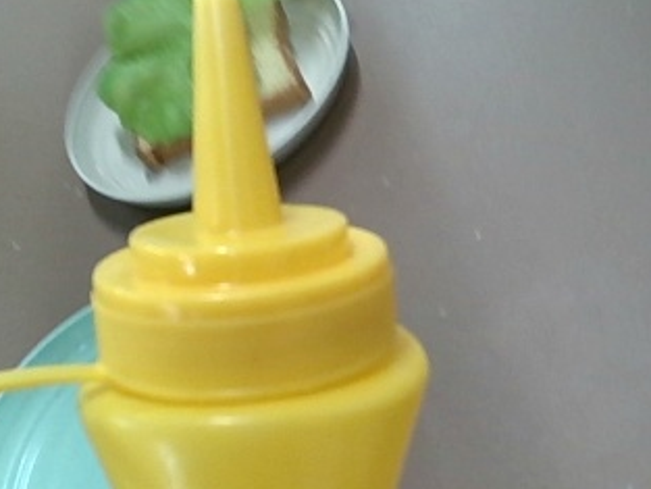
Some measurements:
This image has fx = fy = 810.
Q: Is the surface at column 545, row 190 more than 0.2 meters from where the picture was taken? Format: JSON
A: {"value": true}
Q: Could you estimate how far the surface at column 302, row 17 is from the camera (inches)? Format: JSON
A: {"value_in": 21.2}
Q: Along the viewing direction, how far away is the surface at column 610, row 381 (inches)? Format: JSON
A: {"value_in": 13.1}
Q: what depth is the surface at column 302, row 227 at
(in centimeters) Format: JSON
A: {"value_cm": 10.9}
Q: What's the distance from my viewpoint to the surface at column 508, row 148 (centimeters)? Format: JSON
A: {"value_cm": 43.3}
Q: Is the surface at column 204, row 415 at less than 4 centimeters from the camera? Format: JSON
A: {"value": false}
